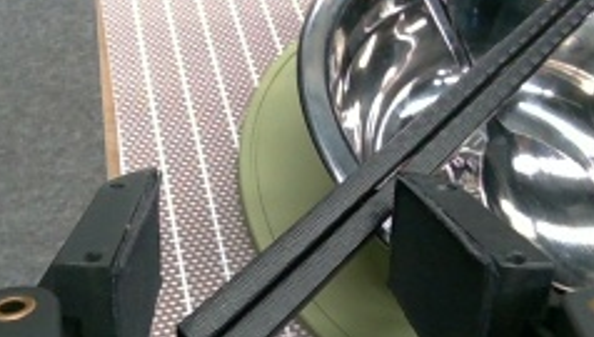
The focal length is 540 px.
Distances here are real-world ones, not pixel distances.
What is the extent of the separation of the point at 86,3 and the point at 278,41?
105.9 cm

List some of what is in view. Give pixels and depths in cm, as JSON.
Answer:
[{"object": "bowl", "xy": [572, 118], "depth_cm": 19.4}, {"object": "black chopsticks", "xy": [450, 118], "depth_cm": 11.6}]

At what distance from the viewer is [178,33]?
0.687ft

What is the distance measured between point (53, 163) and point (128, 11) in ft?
2.58

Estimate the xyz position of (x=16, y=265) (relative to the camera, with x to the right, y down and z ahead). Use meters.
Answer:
(-0.446, 0.154, 0.807)

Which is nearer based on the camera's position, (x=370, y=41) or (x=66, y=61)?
(x=370, y=41)

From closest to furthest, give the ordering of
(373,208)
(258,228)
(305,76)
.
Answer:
(373,208)
(305,76)
(258,228)

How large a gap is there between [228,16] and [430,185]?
0.15 m

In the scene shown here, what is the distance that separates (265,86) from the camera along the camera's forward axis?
0.19 metres

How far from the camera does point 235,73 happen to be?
0.661 ft

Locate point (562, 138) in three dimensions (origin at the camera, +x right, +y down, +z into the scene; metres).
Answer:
(0.087, -0.010, 0.192)

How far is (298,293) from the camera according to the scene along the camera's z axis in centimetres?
8.3

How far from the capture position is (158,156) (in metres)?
0.18

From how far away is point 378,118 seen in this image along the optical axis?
0.18m

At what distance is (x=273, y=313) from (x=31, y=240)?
0.87 m

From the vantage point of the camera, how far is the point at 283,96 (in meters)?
0.19

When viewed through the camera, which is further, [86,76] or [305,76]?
[86,76]

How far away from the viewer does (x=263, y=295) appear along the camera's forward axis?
81 millimetres
